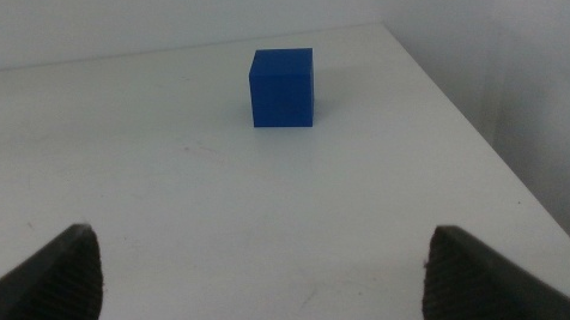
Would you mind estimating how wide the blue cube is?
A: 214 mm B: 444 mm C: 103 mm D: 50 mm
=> D: 50 mm
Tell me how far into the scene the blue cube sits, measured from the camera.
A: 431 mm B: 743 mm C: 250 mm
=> A: 431 mm
